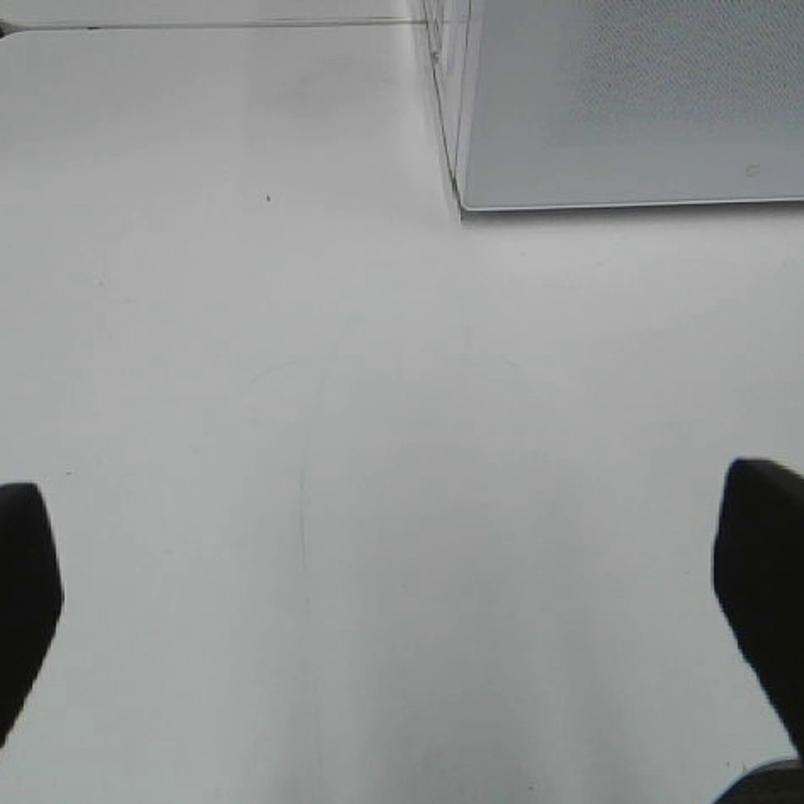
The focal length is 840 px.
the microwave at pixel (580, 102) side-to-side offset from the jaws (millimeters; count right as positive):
112
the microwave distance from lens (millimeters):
471
